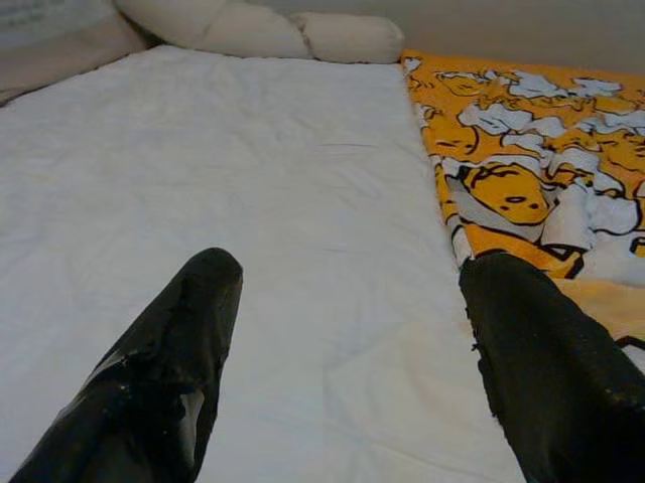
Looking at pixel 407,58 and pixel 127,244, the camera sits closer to pixel 127,244.
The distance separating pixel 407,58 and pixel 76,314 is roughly 993mm.
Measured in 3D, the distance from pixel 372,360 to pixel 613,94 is 985mm.
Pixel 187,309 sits 73mm from the camera.
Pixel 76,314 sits 347mm from the camera.
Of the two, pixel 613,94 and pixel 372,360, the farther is pixel 613,94.
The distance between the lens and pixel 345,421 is 286mm.
